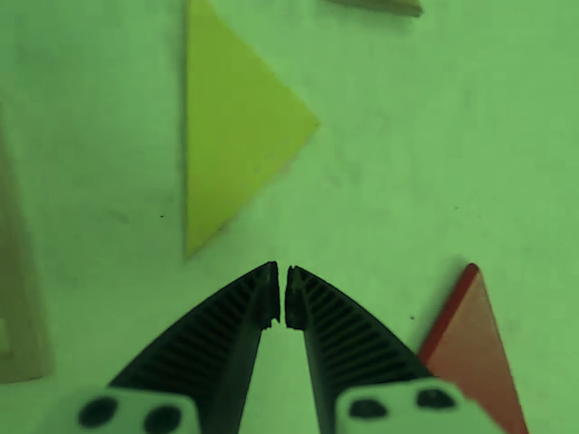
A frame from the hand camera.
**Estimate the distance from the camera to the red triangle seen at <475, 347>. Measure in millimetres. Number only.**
150

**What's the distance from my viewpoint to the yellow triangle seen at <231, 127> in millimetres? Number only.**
141

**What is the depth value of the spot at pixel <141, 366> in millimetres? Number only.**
85

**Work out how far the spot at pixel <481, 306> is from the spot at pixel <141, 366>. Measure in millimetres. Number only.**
116

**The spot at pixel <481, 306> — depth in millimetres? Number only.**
147

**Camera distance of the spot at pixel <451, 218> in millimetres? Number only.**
150

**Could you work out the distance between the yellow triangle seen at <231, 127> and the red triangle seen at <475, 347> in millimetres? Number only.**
118

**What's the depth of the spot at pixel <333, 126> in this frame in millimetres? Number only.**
146

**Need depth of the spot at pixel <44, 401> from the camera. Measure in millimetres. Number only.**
166

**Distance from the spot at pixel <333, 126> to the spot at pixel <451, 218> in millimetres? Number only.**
55

